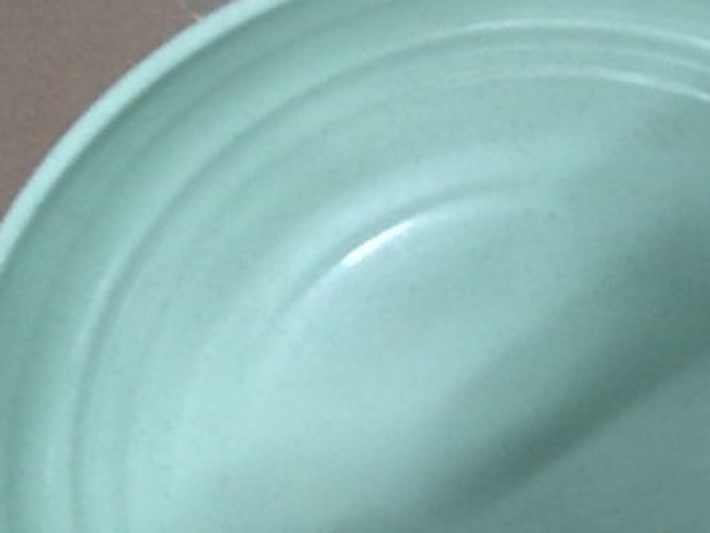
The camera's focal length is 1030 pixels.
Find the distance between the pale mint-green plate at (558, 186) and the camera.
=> 16.6 cm
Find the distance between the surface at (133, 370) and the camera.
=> 18.0 cm
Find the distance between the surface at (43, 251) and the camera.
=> 16.6 cm
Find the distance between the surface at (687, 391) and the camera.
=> 16.9 cm
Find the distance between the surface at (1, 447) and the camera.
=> 17.6 cm
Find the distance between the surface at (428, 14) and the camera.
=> 15.3 cm
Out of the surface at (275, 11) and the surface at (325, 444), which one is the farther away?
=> the surface at (325, 444)
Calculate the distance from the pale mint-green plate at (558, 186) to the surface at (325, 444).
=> 6.0 cm
